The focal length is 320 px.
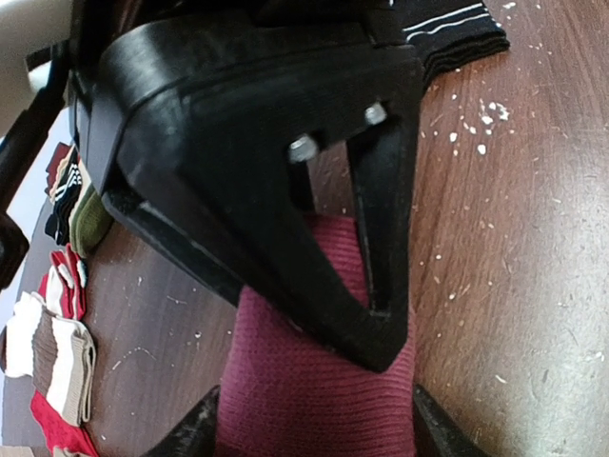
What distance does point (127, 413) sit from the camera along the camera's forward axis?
157 millimetres

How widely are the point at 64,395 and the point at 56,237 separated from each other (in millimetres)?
188

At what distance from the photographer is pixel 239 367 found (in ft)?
0.23

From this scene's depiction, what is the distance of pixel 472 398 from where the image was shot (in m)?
0.09

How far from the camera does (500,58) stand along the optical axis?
0.12 m

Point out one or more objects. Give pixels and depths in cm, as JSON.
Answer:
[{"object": "magenta sock", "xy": [309, 376], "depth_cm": 6.7}]

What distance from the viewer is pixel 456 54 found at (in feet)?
0.40

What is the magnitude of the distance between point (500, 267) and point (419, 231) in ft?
0.11

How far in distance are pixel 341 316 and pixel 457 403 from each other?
0.203ft

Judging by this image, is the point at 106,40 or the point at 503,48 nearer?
the point at 106,40

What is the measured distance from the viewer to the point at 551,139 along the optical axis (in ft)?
0.32

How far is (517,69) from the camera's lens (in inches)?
4.37

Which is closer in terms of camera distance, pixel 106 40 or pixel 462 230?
pixel 106 40

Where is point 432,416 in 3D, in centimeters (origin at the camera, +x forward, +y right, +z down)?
(7.0, 3.1, 4.6)

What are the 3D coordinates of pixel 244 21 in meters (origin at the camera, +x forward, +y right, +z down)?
(0.036, -0.009, -0.030)

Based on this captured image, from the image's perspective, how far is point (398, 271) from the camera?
2.92 inches

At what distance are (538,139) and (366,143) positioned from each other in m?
0.08

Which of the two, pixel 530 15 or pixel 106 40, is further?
pixel 530 15
